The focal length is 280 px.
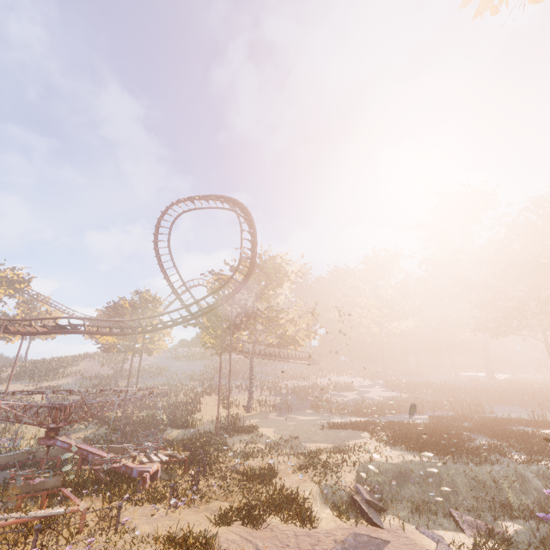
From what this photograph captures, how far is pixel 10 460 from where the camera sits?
13.9 m

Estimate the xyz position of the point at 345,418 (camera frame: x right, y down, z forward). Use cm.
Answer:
(748, 1510, 2902)

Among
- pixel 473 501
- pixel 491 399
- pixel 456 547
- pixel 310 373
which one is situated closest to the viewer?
pixel 456 547

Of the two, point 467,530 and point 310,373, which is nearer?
point 467,530

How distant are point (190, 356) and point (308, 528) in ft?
225

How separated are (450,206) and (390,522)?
64.7 meters

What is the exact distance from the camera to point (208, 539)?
23.3 feet

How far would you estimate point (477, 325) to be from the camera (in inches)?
1903

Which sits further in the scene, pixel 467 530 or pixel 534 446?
pixel 534 446

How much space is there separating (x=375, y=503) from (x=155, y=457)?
1079 centimetres

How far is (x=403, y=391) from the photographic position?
137 feet

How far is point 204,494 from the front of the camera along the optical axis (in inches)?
427

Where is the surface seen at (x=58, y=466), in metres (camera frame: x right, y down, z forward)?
(-11.79, 10.39, 14.94)

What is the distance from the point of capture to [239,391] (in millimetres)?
42531

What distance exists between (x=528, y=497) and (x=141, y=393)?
4510 centimetres

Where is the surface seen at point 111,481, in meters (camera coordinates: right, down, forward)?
(-7.46, 9.42, 12.54)

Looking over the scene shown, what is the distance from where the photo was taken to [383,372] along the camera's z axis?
5731cm

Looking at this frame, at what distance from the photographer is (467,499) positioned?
10.3 metres

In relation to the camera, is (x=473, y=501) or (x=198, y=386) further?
(x=198, y=386)

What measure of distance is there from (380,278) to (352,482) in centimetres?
5158

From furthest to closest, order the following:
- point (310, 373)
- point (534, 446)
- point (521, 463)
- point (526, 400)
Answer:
point (310, 373) > point (526, 400) > point (534, 446) > point (521, 463)

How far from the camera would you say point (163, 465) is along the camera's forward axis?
14.2 meters

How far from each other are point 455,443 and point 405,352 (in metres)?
72.0
